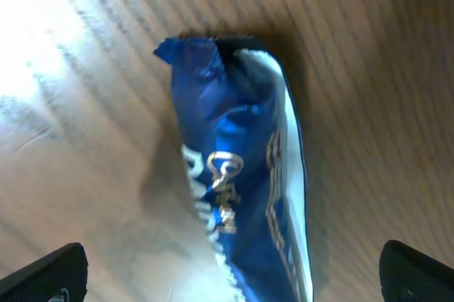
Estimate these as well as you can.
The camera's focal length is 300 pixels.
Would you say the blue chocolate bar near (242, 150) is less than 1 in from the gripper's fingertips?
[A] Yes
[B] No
[B] No
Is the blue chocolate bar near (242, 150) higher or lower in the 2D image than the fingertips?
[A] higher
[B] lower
[A] higher
